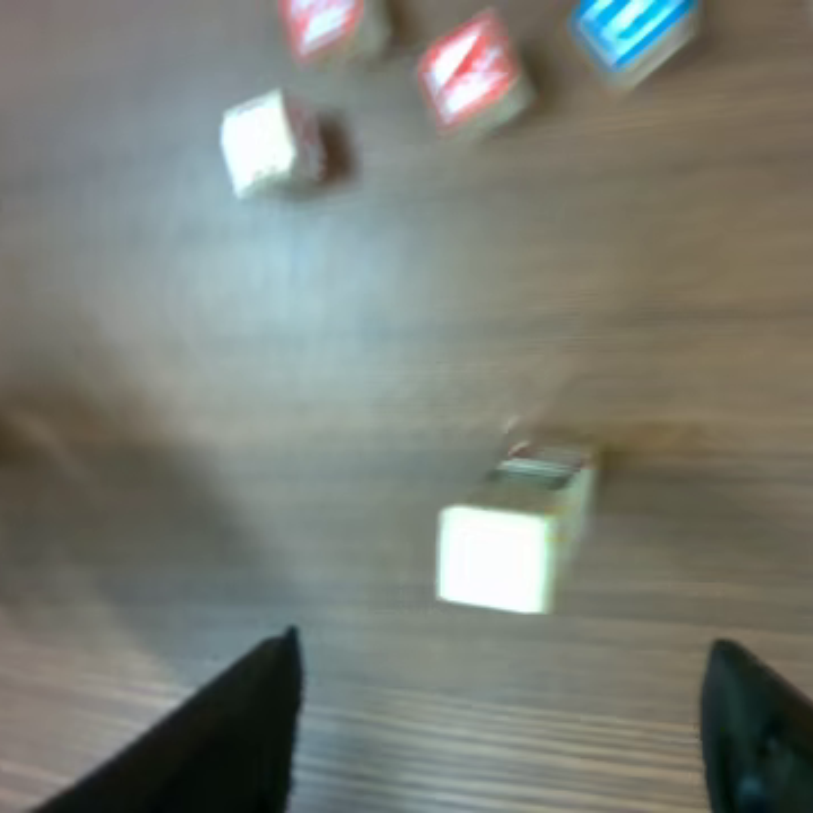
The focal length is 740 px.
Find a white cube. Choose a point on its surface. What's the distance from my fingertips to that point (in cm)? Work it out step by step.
Where the fingertips would meet: pixel (499, 673), depth ≈ 9.5 cm
White cube: pixel (274, 156), depth ≈ 31.6 cm
Ahead = object depth − fingertip depth = 31.6 − 9.5 = 22.1 cm
Right of the fingertips ≈ -9.8 cm
Down from the fingertips ≈ -14.2 cm
Straight-line distance = √(ahead² + right² + down²) = √(22.1² + (-9.8)² + (-14.2)²) = 28.0 cm
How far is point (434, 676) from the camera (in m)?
0.358
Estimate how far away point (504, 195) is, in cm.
32.1
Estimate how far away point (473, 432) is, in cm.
33.7
